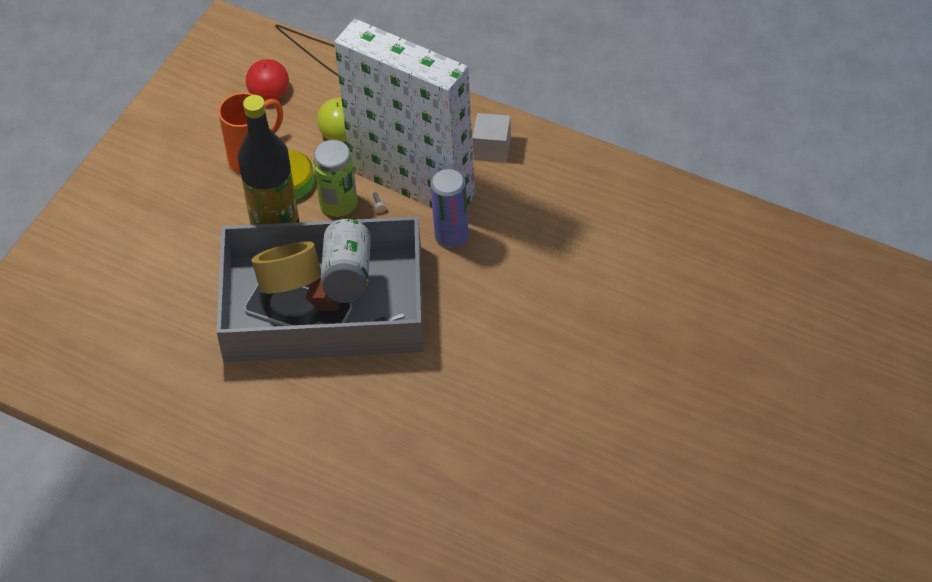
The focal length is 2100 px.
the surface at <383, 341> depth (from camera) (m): 3.11
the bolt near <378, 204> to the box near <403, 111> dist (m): 0.20
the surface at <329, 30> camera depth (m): 4.76
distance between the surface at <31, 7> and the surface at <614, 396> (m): 2.29
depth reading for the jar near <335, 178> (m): 3.21
